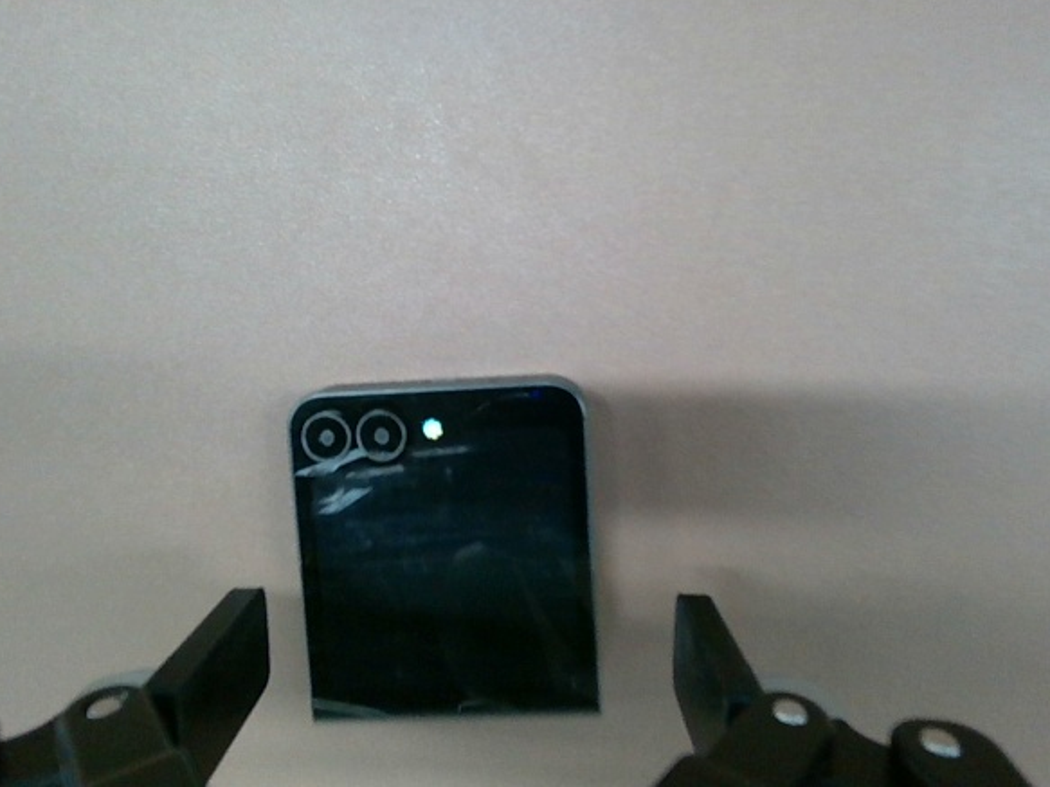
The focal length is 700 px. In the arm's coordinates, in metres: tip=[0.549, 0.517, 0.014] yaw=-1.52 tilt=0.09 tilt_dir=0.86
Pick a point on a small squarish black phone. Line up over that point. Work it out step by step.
Small squarish black phone: pixel (443, 544)
Spot straight below the gripper: (480, 599)
Gap right in the image ~ -0.008 m
Gap up in the image ~ 0.013 m
Image right, in the arm's axes = (cos(yaw), sin(yaw)) = (cos(-1.52), sin(-1.52)) = (0.051, -0.999)
Image up, in the arm's axes = (-sin(yaw), cos(yaw)) = (0.999, 0.051)
Move = gap right * image right + gap up * image up = -0.008 * (0.051, -0.999) + 0.013 * (0.999, 0.051) = (0.013, 0.009) m
New position = tip + move = (0.549, 0.517) + (0.013, 0.009) = (0.562, 0.526) m
Length of the move = sqrt(0.013**2 + 0.009**2) = 0.016 m
Lined up before the move (within 0.02 m)? 0.016 < 0.02, so yes
